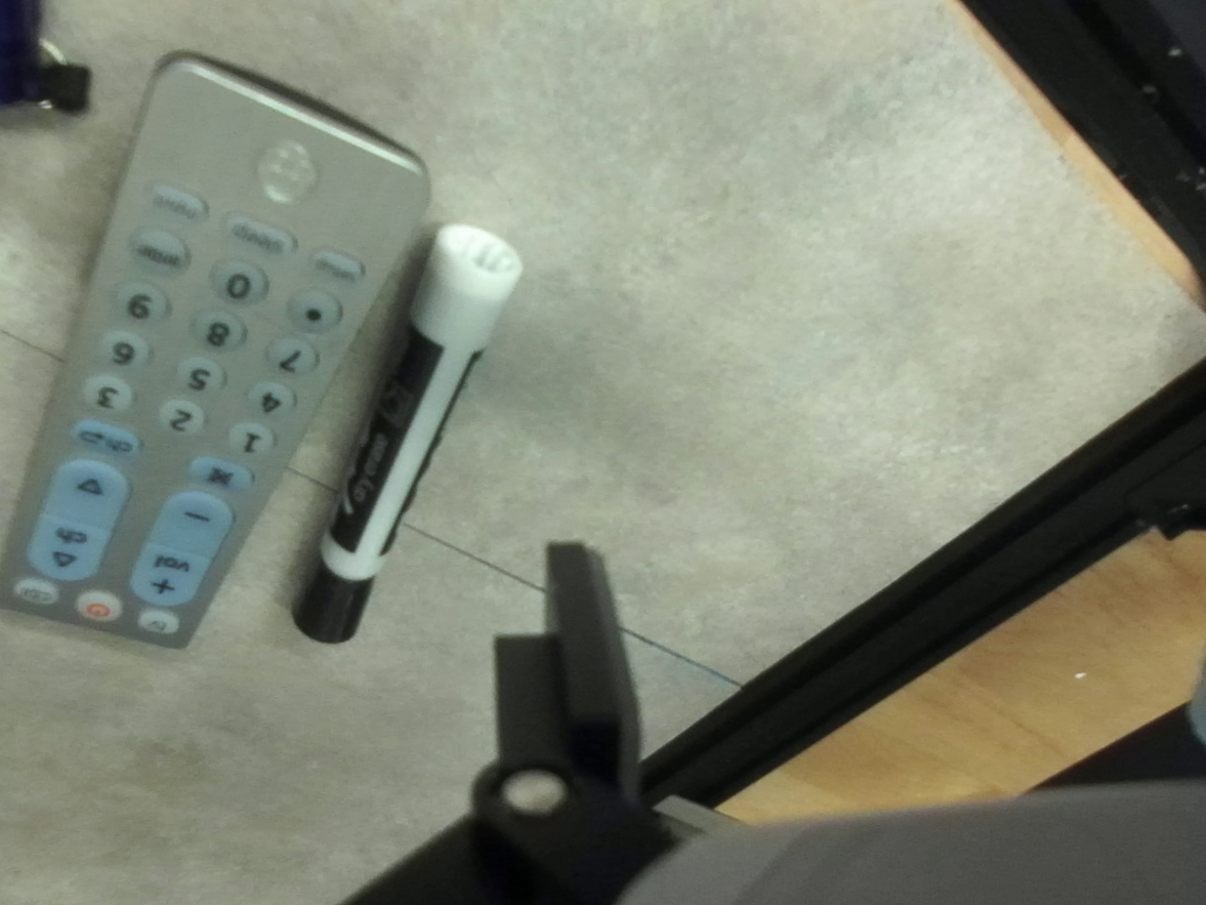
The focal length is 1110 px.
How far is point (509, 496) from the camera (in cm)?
28.3
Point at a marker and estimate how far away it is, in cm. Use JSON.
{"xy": [473, 271], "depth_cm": 21.6}
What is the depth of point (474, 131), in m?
0.213
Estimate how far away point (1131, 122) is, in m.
0.219
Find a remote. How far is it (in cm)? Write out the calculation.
Position in the image: (268, 198)
Endpoints: (76, 323), (318, 401)
Apparent span = sqrt((318 - 76)^2 + (401 - 323)^2) = 254 px
True span: about 4.7 cm
Depth = focal length * true span / apparent span = 1110 * 4.7 / 254 = 20.5 cm
